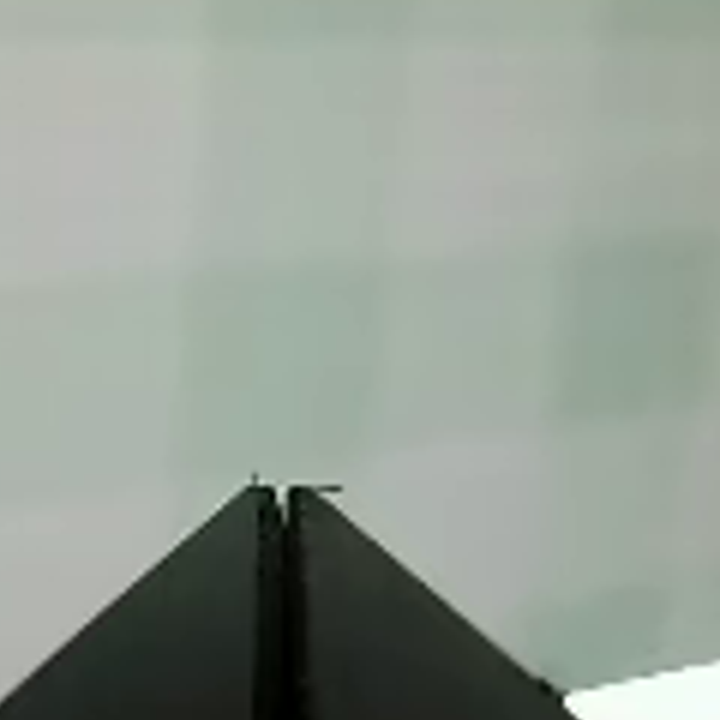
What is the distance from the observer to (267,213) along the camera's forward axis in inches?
9.78

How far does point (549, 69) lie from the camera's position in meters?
0.266

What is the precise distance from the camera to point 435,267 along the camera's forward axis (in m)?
0.268

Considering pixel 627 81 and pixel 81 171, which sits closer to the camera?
pixel 81 171

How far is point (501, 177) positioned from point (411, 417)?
0.048 meters

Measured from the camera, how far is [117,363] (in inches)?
9.59

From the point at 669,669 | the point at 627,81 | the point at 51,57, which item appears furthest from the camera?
the point at 669,669

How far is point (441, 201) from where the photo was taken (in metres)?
0.264

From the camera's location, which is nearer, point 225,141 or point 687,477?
point 225,141

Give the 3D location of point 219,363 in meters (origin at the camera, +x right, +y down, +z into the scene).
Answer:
(-0.025, 0.001, 0.252)

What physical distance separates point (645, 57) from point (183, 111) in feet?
0.309

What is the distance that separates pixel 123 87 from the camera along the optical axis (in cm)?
22.9

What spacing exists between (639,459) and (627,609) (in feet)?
0.118

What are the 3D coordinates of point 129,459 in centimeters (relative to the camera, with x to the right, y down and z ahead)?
(-4.0, 1.7, 25.0)

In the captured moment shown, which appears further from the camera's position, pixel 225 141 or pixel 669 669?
pixel 669 669

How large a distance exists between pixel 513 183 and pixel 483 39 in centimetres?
2.8

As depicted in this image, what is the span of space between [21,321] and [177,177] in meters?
0.035

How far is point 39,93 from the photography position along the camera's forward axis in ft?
0.732

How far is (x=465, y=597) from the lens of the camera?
0.970 feet

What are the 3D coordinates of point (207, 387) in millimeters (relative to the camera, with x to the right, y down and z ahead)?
(-27, 5, 253)

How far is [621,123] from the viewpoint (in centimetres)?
27.8

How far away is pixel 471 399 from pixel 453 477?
1.6 cm

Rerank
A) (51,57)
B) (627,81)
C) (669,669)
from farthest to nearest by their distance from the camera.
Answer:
(669,669) → (627,81) → (51,57)
